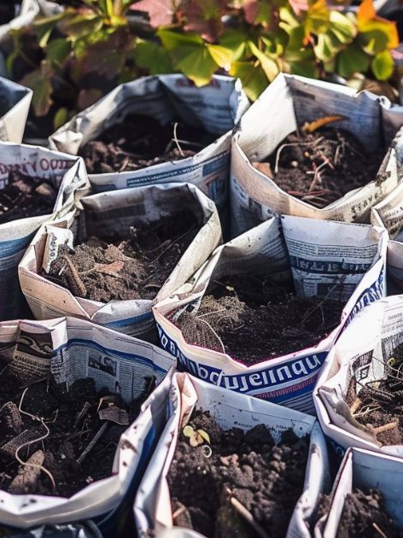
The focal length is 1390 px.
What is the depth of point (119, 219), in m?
0.717
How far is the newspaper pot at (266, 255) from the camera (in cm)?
70.2
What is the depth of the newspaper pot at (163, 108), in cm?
80.5
